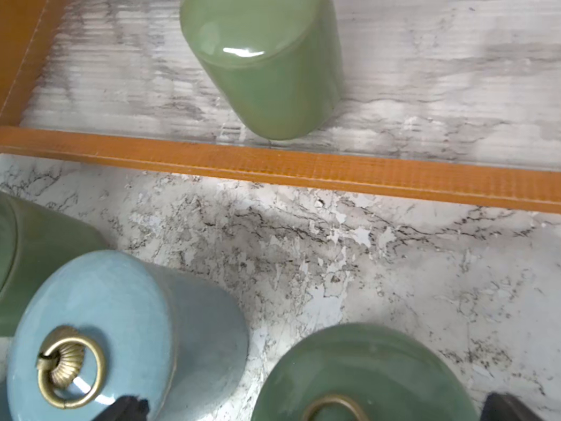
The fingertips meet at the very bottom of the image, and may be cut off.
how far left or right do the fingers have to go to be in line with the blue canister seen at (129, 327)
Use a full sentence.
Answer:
To be in line with the blue canister seen at (129, 327), the fingertips should slide 6.7 cm left.
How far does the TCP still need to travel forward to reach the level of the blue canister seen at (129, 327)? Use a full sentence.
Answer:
The forward distance from the fingertips along the gripper's axis to the blue canister seen at (129, 327) is 4.0 cm.
